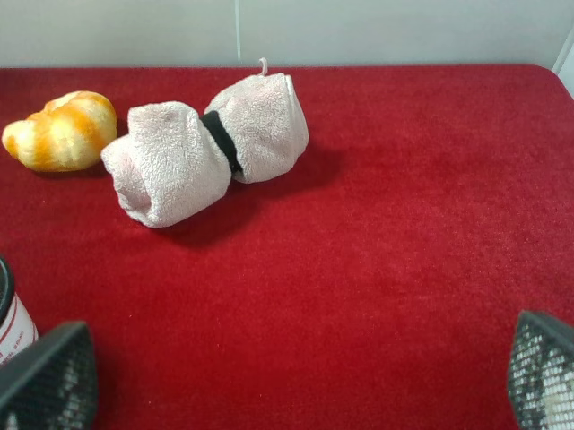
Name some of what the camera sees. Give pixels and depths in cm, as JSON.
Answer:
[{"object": "bread roll", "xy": [61, 133], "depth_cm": 51.0}, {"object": "rolled pink towel", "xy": [206, 149], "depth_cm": 45.5}]

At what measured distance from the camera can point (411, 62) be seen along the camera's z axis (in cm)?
70.3

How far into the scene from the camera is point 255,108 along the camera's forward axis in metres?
0.476

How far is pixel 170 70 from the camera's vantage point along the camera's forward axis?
0.656m

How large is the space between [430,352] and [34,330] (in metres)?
0.283

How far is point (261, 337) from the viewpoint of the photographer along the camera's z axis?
1.370 feet

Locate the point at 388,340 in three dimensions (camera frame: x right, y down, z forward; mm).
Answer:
(80, 94, 415)

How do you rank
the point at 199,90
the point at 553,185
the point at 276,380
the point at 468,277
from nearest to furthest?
the point at 276,380
the point at 468,277
the point at 553,185
the point at 199,90

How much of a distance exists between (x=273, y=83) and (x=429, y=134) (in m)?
0.190

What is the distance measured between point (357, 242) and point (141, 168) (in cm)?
19.5

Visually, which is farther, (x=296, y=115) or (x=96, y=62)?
(x=96, y=62)

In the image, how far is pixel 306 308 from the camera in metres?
0.435

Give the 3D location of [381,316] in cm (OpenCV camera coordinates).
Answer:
(7.7, 7.8, 42.9)

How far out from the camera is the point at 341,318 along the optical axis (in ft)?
1.404

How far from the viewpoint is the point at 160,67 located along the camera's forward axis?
2.259 ft

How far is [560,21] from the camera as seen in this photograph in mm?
681

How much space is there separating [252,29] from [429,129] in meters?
0.248

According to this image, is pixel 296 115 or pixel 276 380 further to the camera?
pixel 296 115
